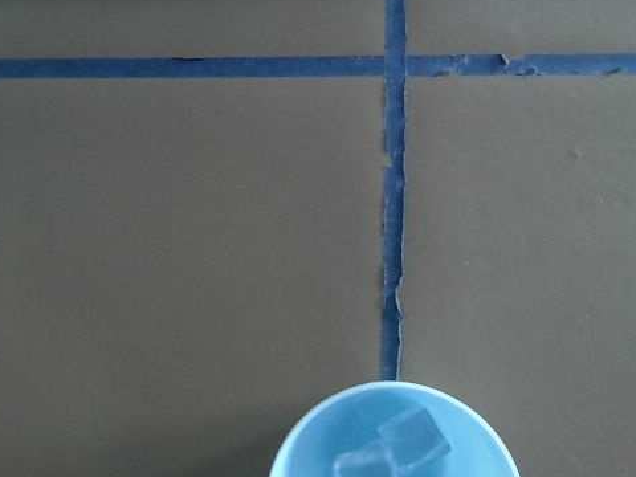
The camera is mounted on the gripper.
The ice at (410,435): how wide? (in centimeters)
Just about 2.4 cm.
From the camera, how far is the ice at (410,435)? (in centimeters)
Looks like 25.3 cm.
